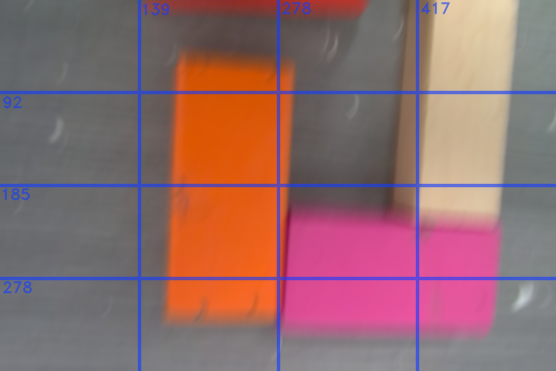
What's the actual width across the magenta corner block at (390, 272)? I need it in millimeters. Around 29 mm, I'd say.
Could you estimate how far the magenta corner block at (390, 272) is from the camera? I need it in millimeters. About 95 mm.
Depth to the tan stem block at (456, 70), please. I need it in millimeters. I'd estimate 95 mm.
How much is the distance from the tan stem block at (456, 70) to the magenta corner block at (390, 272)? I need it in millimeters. Close to 52 mm.
